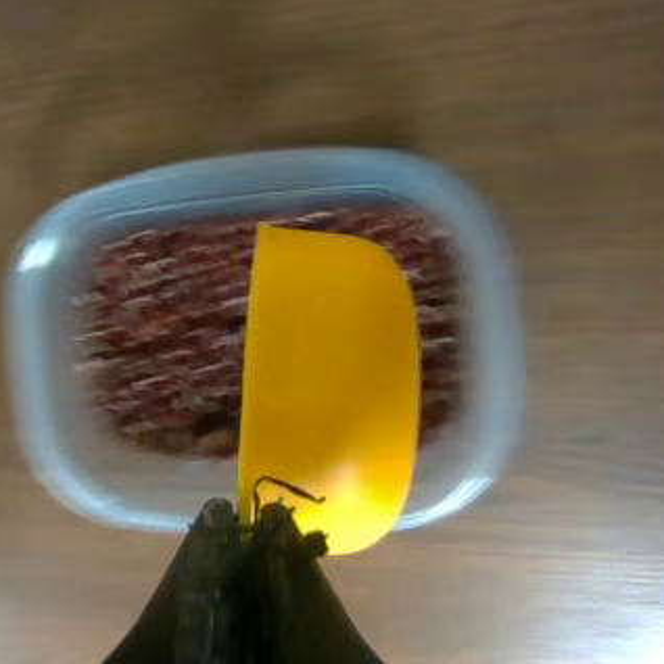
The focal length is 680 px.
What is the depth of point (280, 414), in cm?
10.5
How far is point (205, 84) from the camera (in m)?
0.286
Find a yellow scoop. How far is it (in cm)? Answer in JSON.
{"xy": [330, 404], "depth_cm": 10.8}
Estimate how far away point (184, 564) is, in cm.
7.2
